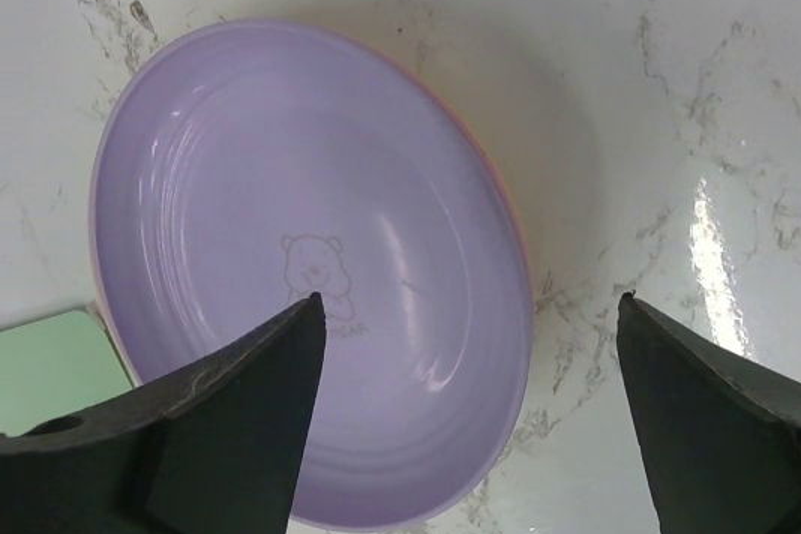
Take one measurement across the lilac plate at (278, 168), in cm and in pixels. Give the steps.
Real size ~ 19.3 cm
Opposite edges: (123, 95), (509, 433)
Apparent size = sqrt((509 - 123)**2 + (433 - 95)**2) = 513 px
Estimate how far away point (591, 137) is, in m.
0.22
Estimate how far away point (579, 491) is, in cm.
25.9
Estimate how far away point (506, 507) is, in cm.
27.0
